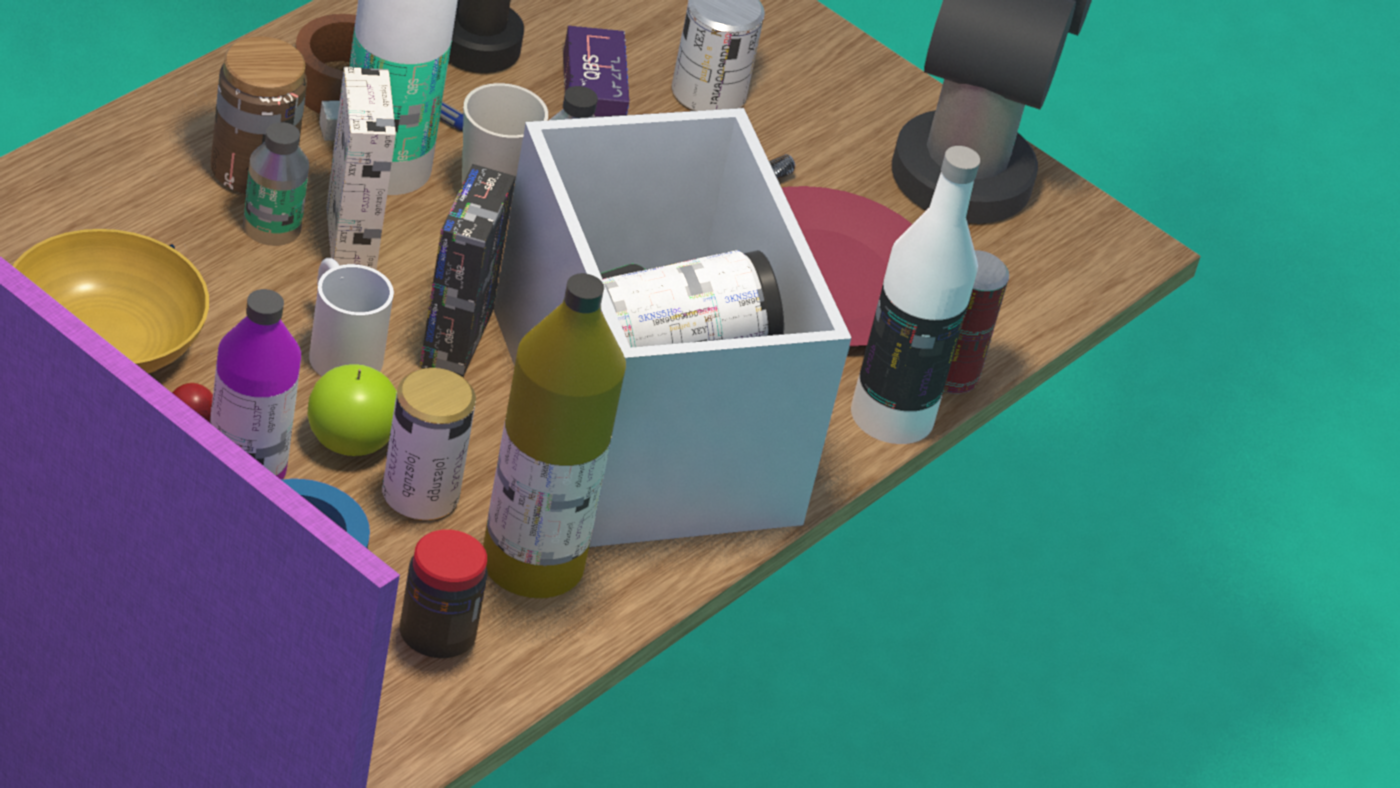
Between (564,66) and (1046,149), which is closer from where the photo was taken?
(564,66)

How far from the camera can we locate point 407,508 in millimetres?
3177

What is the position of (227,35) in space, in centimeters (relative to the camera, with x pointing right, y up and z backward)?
(-62.3, 47.3, -497.0)

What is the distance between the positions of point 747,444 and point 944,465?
144.4 centimetres

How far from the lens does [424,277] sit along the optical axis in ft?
11.207

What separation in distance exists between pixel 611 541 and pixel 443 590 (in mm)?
227

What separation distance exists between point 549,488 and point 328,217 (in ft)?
1.654

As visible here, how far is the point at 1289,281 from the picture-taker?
4958mm

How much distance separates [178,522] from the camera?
9.264 ft

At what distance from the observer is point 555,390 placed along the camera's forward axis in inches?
117.62

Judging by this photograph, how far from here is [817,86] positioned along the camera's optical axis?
3.719 meters

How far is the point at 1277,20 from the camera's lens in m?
5.389

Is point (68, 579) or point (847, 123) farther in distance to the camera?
point (847, 123)

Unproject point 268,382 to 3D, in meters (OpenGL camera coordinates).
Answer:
(-0.354, 0.009, -3.093)

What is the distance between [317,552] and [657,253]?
759 millimetres

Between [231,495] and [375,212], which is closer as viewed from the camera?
[231,495]

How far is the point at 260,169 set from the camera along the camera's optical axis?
336.4 cm
